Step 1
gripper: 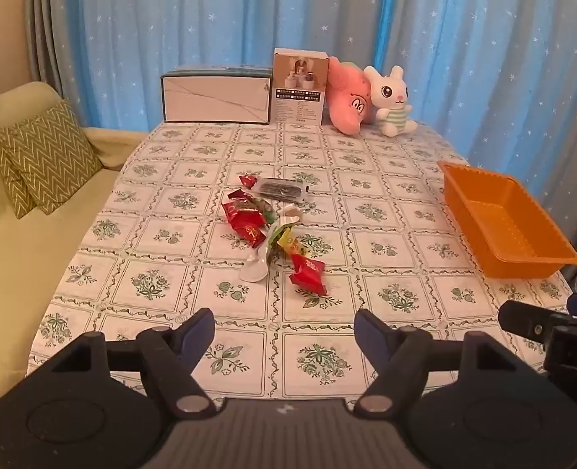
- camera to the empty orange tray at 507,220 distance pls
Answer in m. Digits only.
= 0.532
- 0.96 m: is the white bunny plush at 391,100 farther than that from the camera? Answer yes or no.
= No
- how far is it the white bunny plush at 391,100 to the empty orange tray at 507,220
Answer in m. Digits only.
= 0.404
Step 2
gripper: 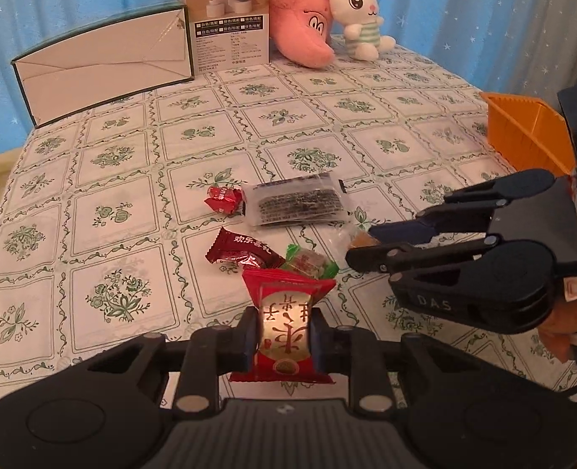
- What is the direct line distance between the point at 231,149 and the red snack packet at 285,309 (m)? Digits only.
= 0.225
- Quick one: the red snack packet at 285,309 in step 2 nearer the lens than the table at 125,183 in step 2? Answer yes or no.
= Yes
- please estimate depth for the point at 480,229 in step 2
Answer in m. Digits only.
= 0.177
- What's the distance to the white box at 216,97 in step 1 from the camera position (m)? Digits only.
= 0.704
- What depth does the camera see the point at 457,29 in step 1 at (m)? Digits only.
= 0.755
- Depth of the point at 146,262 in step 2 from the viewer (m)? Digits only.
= 0.224
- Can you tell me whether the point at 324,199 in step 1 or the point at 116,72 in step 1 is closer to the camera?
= point at 324,199 in step 1
